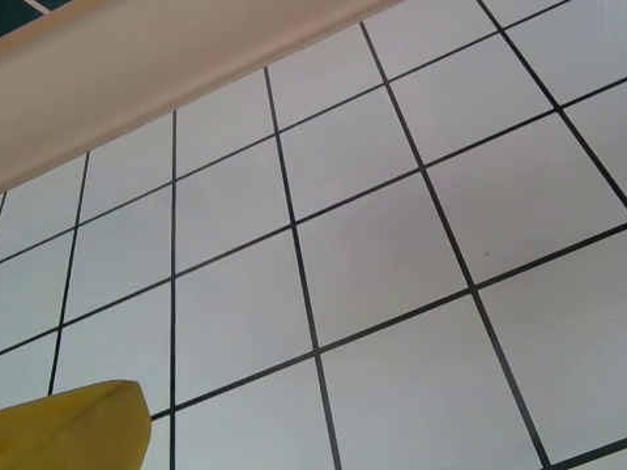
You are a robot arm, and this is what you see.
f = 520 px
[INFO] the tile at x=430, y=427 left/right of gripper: right
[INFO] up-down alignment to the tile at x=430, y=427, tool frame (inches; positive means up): -5.6
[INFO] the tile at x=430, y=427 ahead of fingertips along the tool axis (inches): 4.7
